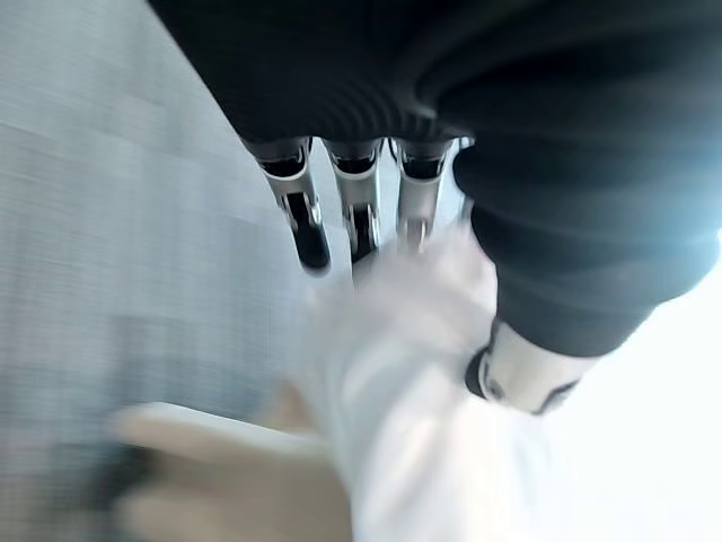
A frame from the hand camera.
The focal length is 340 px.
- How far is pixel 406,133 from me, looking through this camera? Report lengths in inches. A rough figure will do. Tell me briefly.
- Depth: 3 inches.
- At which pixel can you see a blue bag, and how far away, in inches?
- I can't find the blue bag in this picture.
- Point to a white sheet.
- 406,373
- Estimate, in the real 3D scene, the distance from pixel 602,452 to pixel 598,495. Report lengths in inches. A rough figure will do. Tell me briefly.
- Close to 1 inch.
